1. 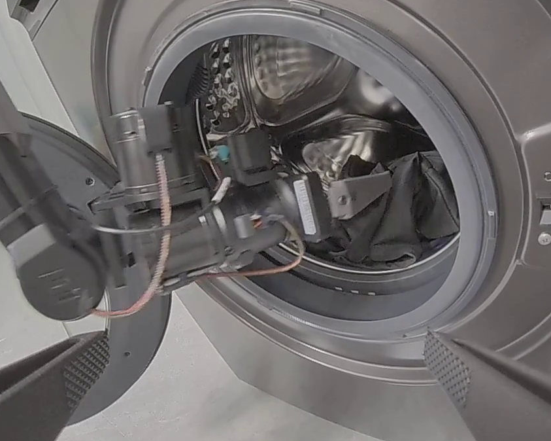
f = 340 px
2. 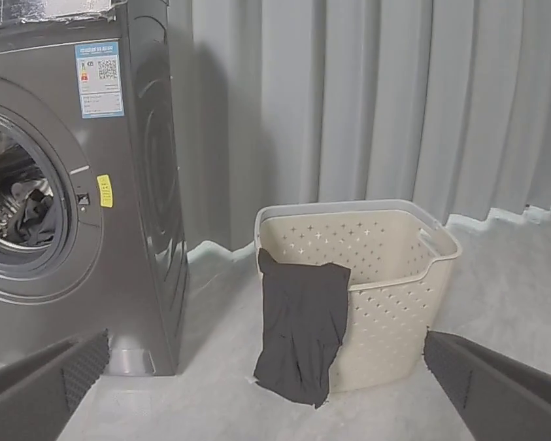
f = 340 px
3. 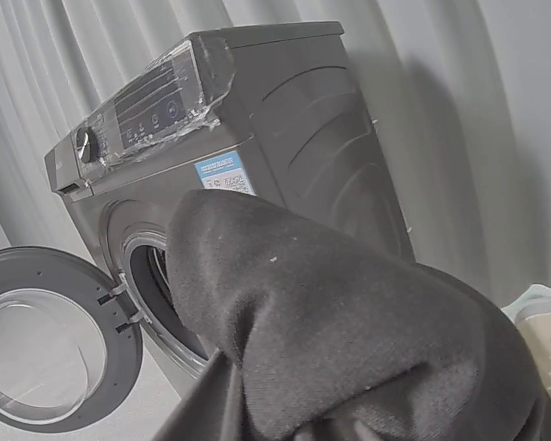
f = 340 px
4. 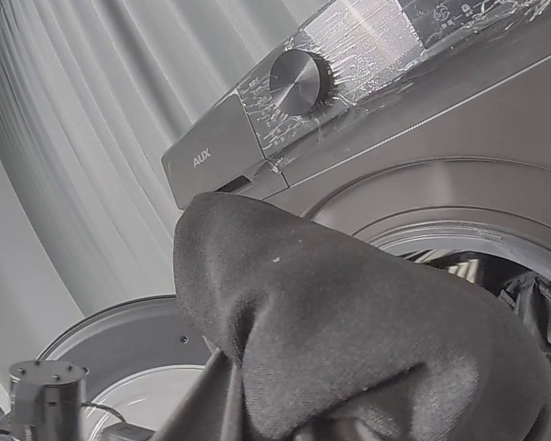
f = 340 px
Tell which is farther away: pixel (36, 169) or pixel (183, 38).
pixel (36, 169)
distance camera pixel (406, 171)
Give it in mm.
285 mm
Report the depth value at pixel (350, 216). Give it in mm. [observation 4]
350 mm
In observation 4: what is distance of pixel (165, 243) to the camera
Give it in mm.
1565 mm
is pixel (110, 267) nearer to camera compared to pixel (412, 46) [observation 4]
no
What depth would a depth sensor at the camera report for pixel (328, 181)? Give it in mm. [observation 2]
1183 mm
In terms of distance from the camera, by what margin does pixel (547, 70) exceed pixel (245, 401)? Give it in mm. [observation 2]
353 mm
